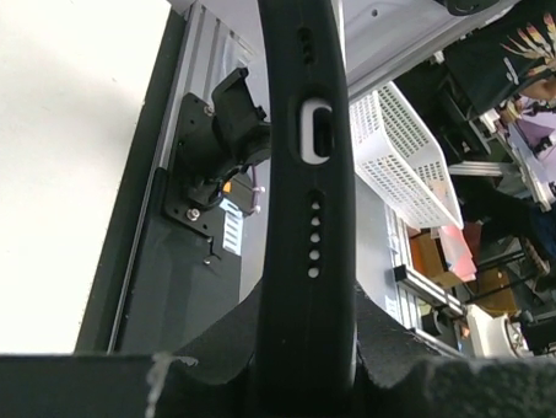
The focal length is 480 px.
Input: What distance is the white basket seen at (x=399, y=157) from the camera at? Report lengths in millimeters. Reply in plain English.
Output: The z-distance from the camera to the white basket seen at (x=399, y=157) is 829 mm.
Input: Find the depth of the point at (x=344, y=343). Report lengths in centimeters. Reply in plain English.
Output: In this image, the depth of the point at (x=344, y=343) is roughly 7 cm.
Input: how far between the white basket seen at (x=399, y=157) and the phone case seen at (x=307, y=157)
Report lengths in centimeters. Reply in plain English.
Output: The phone case seen at (x=307, y=157) lies at a distance from the white basket seen at (x=399, y=157) of about 78 cm.
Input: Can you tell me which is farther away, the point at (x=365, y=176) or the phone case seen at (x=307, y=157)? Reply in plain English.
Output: In terms of distance to the camera, between the point at (x=365, y=176) and the phone case seen at (x=307, y=157) the larger belongs to the point at (x=365, y=176).
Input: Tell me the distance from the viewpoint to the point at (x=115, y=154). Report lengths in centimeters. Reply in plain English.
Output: The range from the camera to the point at (x=115, y=154) is 52 cm.
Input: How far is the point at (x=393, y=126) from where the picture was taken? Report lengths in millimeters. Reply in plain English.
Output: The point at (x=393, y=126) lies at roughly 1082 mm from the camera.
